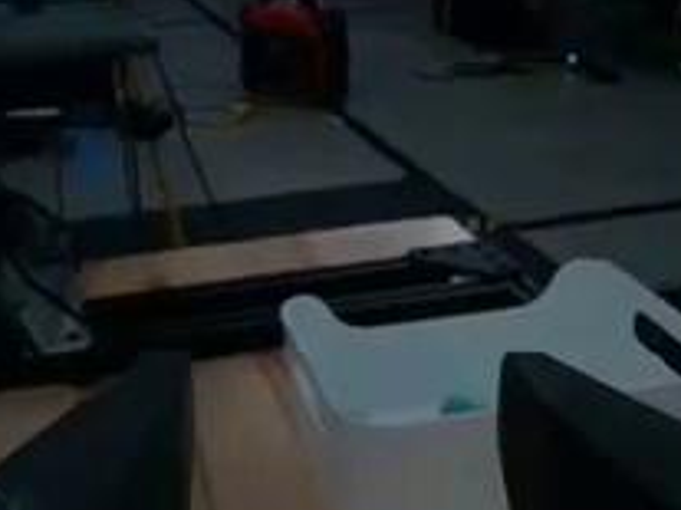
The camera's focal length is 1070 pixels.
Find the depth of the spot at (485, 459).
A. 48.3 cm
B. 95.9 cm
A.
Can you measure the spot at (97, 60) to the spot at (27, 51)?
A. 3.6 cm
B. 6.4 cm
B.
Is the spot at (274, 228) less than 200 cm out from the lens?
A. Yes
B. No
B.
